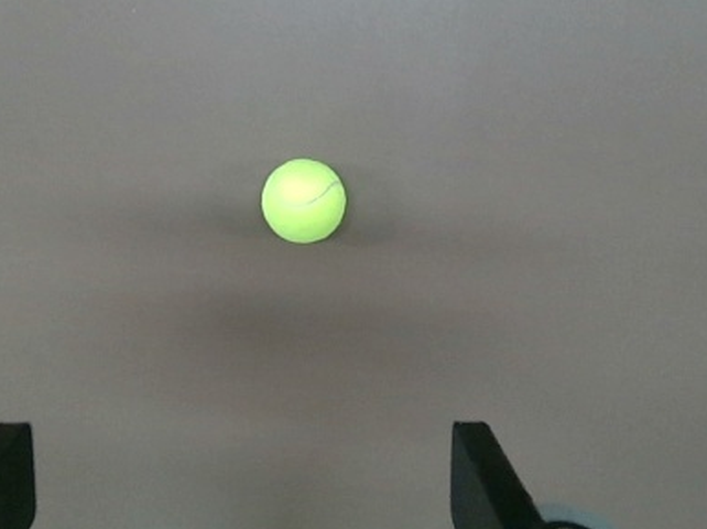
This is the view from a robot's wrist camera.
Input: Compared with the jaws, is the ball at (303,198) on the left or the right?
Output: right
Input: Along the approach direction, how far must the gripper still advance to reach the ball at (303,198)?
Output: 37.0 cm
